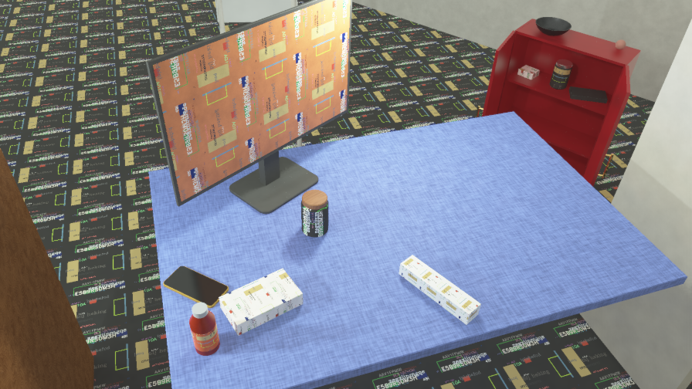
- What's the distance to the box at (x=260, y=301) from the camera position?
- 4.1 feet
- What's the depth to the bottle at (x=204, y=329)?
- 3.7 feet
- How far into the scene is the jar at (x=314, y=213), counting from the camera?
- 4.6 feet
